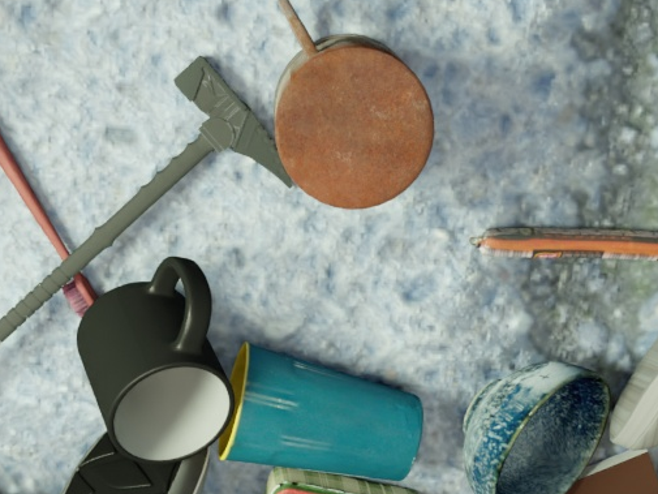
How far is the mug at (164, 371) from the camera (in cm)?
73.0
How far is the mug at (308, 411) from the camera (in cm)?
77.7
